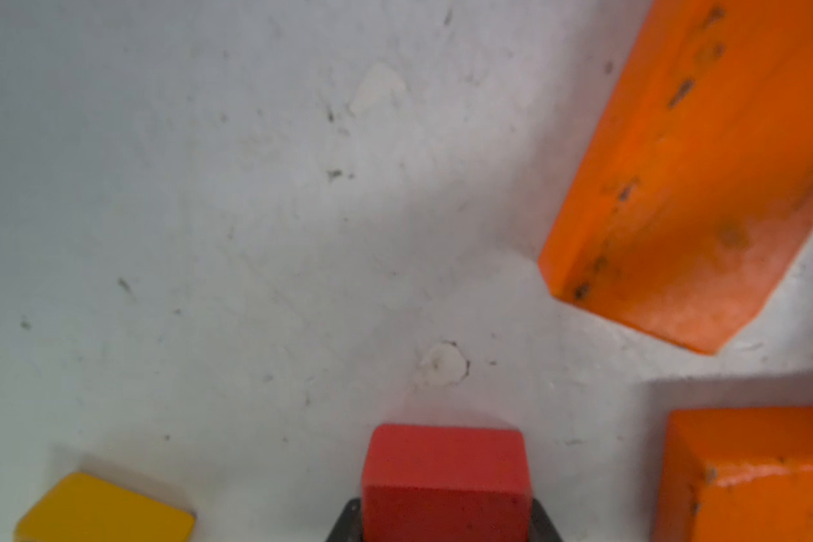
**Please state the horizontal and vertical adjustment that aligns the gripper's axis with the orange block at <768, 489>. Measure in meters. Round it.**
Right: 0.06 m; up: 0.02 m

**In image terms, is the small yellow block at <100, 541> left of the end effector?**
Yep

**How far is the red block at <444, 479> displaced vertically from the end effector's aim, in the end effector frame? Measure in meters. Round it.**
Up: 0.02 m

